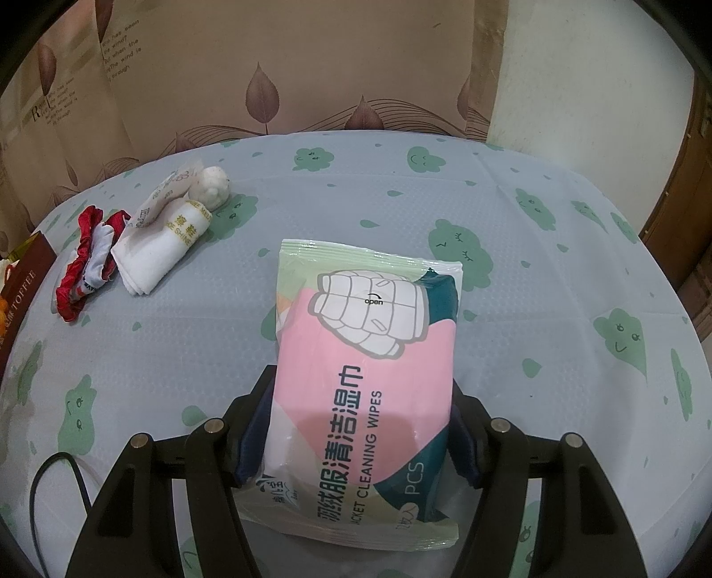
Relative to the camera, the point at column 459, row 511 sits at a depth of 8.3 cm.
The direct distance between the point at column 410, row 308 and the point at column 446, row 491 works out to 7.9 cm.
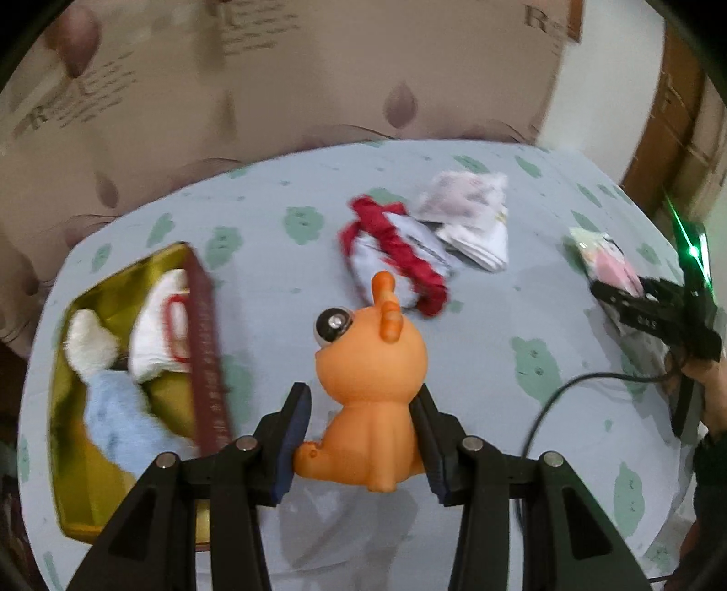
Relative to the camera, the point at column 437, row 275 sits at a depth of 20.9 cm.
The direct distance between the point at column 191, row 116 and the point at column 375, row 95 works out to 26.8 cm.
